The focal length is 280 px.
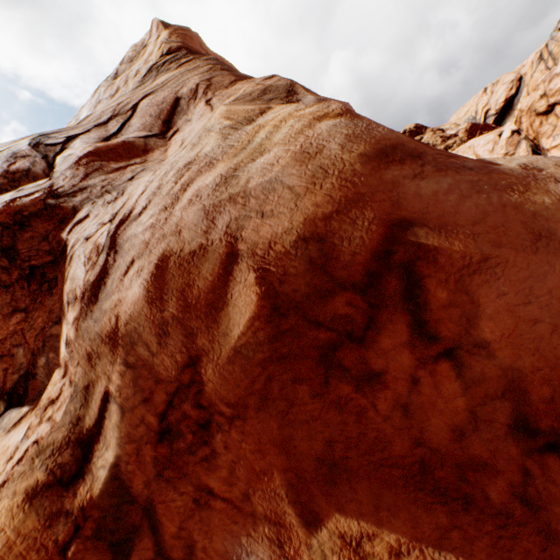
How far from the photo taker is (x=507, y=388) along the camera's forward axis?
3176 mm

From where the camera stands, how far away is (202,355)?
4.19 metres

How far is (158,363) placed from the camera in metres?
4.58

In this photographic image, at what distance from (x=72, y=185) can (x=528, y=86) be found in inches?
3236

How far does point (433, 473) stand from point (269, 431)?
207 cm

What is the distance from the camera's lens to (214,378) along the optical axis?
13.5 ft

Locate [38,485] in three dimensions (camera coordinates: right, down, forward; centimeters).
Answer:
(-410, 349, 476)

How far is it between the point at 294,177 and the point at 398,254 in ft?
5.61

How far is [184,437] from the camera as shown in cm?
438

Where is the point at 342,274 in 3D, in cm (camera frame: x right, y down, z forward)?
(76, -7, 341)

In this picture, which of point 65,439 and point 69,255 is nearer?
point 65,439

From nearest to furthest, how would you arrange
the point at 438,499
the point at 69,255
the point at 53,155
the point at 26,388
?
the point at 438,499 < the point at 69,255 < the point at 26,388 < the point at 53,155

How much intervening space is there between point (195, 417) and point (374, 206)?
13.2ft

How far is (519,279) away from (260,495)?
4.30m

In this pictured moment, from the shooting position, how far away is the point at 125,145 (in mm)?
8852

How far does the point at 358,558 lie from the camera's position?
3.44 m

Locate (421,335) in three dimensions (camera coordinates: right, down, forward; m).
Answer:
(1.65, 0.65, 3.26)

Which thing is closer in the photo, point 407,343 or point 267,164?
point 407,343

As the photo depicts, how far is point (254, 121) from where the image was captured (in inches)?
216

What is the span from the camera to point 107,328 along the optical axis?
5.06 meters

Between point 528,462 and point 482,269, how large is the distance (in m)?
2.23

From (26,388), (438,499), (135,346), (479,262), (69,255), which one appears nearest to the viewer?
(479,262)

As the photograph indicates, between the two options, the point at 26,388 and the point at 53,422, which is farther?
the point at 26,388
